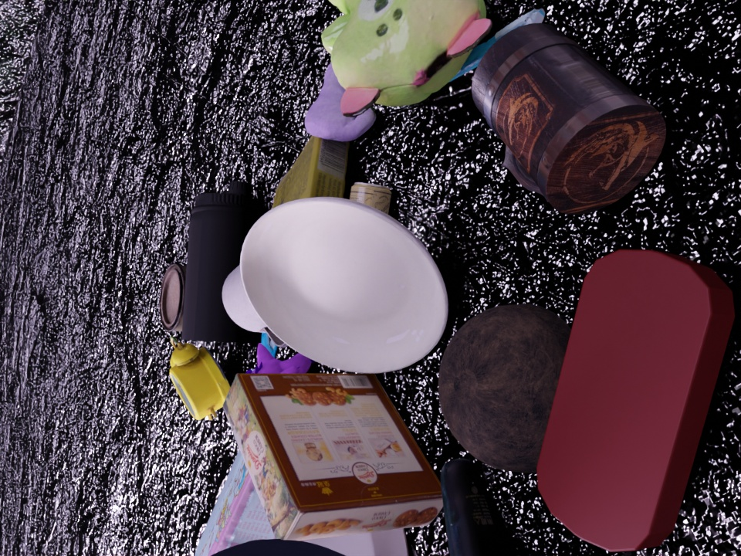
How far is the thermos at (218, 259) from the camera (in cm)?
87.5
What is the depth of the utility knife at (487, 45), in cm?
59.3
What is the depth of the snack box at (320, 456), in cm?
58.6
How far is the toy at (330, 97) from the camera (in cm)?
70.1
